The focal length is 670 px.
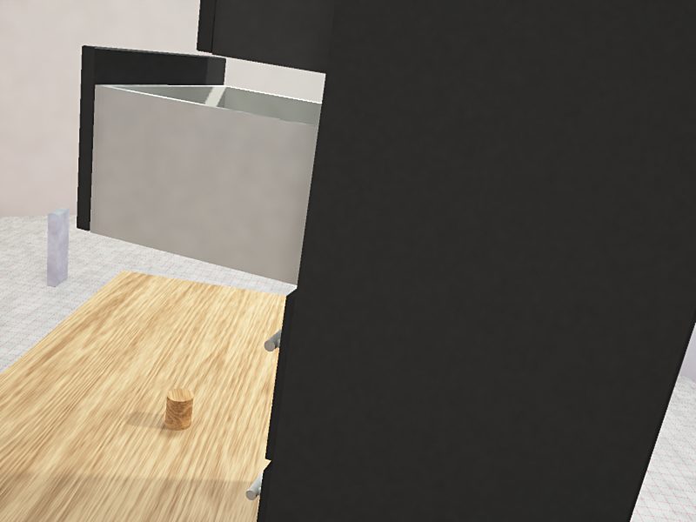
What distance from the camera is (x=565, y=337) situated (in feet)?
1.476

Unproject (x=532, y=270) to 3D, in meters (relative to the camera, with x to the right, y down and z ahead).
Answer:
(0.123, 0.006, 0.446)

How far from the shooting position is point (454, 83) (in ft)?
1.418

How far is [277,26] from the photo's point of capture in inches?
18.58

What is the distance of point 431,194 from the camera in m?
0.454

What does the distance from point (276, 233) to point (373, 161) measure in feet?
0.329

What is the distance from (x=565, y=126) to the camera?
0.418m

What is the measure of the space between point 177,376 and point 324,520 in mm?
525

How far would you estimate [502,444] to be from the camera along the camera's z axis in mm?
483

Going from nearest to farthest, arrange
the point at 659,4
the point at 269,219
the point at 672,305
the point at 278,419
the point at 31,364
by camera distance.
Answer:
the point at 659,4 < the point at 672,305 < the point at 269,219 < the point at 278,419 < the point at 31,364

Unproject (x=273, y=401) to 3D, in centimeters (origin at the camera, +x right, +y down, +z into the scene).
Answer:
(-6.1, 11.5, 54.7)

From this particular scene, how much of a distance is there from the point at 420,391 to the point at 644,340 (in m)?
0.157

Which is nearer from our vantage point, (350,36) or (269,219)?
(350,36)

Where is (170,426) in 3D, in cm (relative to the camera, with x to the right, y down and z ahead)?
(-23.3, 21.7, 87.6)

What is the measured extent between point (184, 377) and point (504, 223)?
2.291 feet

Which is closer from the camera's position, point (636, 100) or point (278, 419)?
point (636, 100)

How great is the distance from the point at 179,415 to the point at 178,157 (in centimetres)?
45.7

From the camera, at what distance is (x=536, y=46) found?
41.2 centimetres

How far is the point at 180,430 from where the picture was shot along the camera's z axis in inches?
34.56

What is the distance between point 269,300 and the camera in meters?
1.361

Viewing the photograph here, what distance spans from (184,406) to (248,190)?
1.492ft

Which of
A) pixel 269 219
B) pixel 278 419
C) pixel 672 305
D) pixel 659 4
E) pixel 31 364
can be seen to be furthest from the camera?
pixel 31 364
